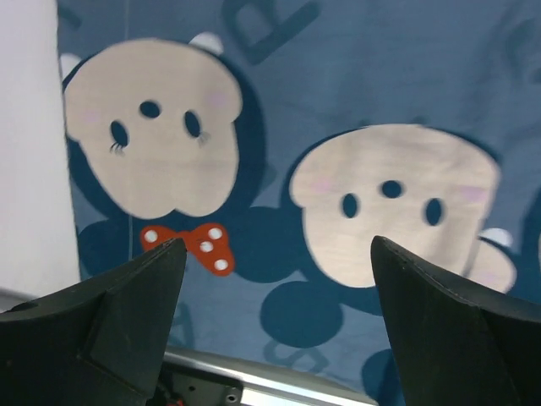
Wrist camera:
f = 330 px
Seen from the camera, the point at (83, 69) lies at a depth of twenty-three centimetres.
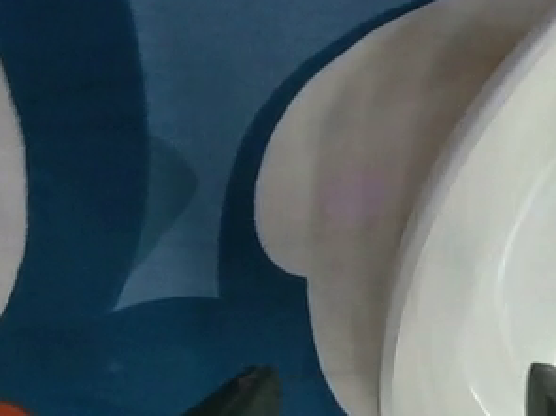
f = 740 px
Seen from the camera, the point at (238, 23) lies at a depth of fourteen centimetres.
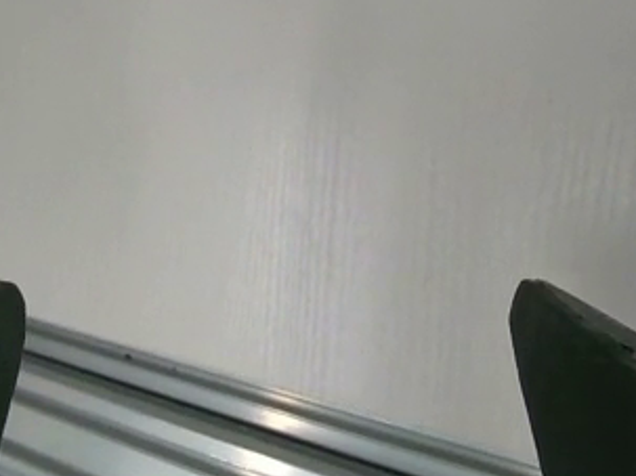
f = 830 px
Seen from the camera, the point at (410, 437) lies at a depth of thirty-three centimetres.
